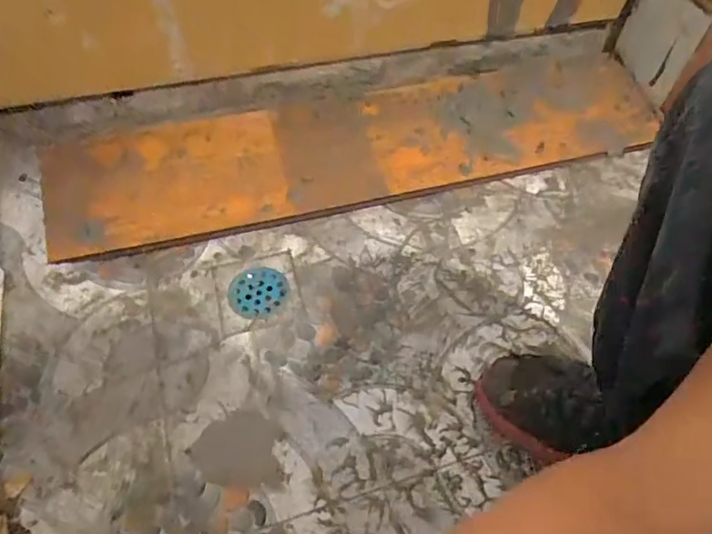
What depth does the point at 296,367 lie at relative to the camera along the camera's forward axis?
0.622m

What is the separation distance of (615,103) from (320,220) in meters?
0.507

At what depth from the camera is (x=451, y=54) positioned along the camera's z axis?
82.0 centimetres

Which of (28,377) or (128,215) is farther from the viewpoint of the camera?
(128,215)

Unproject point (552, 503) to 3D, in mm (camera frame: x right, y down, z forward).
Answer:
(125, 151, 337)

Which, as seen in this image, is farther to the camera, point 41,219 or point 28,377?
point 41,219

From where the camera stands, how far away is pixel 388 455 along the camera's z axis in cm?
56.9

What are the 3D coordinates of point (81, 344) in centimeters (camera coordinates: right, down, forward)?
(-30.0, 8.5, 59.9)

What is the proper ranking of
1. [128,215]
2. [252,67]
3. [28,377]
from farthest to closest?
[252,67] → [128,215] → [28,377]

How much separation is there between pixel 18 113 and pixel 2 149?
0.056 metres

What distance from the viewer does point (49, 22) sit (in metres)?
0.624

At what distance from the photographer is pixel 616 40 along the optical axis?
0.848 m

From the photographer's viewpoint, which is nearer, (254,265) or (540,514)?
(540,514)

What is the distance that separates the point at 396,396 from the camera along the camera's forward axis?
23.80 inches

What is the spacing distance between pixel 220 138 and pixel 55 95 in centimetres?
20.2

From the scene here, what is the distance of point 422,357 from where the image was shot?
0.634 m

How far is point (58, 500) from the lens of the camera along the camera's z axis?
0.528 metres

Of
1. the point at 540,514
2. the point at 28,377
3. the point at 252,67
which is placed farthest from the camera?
the point at 252,67

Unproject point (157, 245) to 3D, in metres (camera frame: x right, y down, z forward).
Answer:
(-0.252, -0.027, 0.695)

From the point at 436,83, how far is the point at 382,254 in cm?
30.7

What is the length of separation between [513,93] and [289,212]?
0.408 m

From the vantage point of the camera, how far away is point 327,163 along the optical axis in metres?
0.755

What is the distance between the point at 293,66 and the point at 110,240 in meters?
0.339
